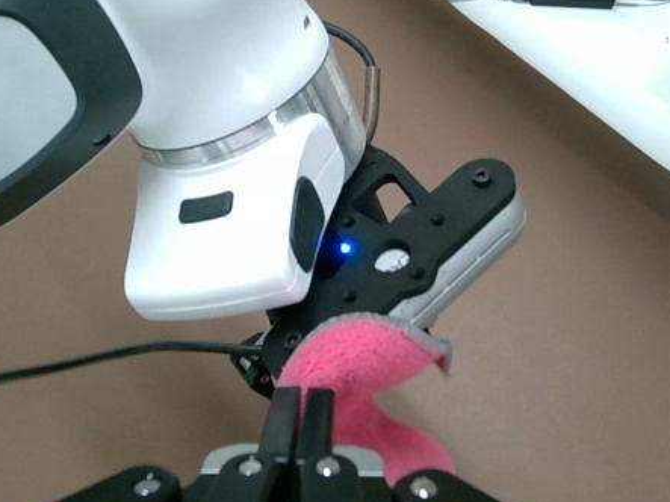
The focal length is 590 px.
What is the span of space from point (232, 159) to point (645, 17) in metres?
0.75

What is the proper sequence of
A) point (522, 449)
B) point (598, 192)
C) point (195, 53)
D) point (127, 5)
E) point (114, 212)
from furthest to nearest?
point (114, 212) > point (598, 192) > point (522, 449) > point (195, 53) > point (127, 5)

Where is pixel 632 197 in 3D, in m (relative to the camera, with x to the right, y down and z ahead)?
(0.337, -0.061, 0.650)

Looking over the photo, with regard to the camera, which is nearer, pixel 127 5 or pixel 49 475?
pixel 127 5

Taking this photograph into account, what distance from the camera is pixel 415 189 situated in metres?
0.24

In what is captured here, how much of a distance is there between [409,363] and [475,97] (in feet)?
2.01

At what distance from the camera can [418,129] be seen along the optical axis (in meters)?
0.72

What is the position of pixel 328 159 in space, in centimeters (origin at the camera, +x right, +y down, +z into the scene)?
(-0.2, -3.5, 22.2)

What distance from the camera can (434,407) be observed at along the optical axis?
1.940ft

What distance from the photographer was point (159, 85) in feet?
0.62

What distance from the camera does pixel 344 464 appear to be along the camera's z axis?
12.1 cm

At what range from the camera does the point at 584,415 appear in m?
0.57

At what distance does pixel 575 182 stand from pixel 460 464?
339 mm

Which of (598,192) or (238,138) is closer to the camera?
(238,138)

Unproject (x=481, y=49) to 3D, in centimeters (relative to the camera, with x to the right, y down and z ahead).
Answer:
(19.5, -26.8, 75.5)

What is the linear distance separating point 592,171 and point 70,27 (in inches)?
24.92

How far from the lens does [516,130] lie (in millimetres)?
702

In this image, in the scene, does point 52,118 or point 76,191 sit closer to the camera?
point 52,118

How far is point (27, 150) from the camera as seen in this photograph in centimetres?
16.7

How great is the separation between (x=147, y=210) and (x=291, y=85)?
72 mm

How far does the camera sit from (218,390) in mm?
624

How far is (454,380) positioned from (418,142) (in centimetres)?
28.7

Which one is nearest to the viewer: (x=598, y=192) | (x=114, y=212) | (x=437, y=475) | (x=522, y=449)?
(x=437, y=475)
